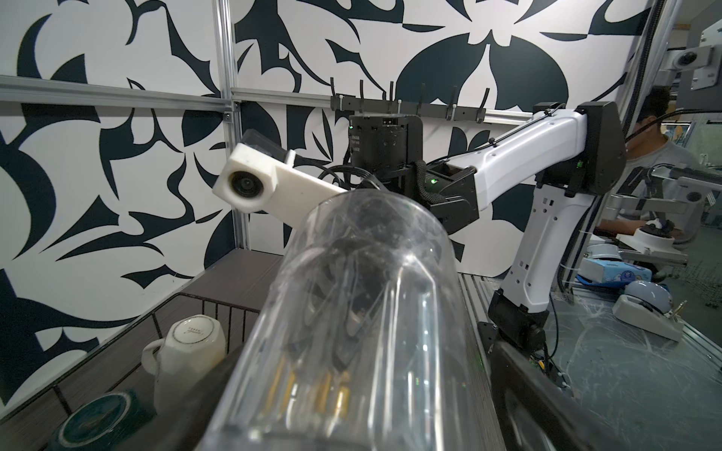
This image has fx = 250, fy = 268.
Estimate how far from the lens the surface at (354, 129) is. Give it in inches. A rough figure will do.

9 in.

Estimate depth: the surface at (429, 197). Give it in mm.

258 mm.

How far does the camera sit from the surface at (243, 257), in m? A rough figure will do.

0.77 m.

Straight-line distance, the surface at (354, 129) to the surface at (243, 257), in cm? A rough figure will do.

69 cm.

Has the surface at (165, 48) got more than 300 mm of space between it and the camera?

Yes.

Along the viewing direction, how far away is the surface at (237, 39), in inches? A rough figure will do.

28 in.

